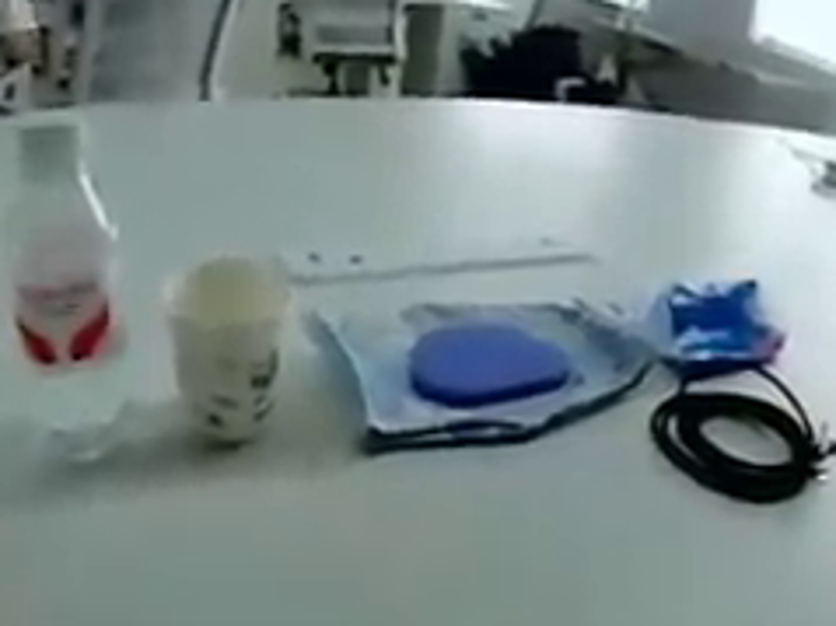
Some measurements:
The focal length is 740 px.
- From end to end, how long is the smaller cup located at 246,361? Answer in centimetres.
= 10.1
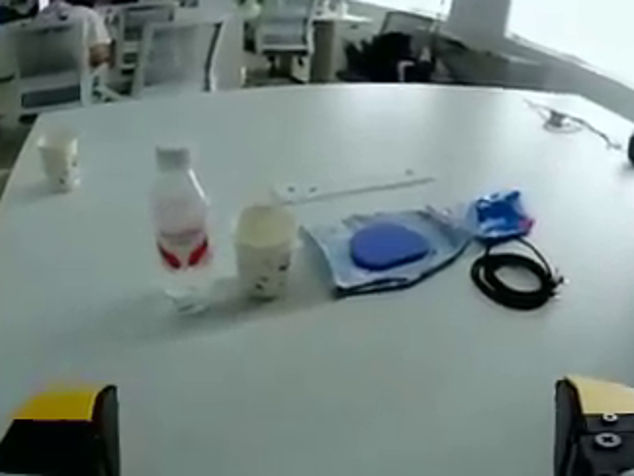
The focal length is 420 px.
- From end to end, how long is the paper cup located at 265,228? Answer in centimetres.
= 9.7
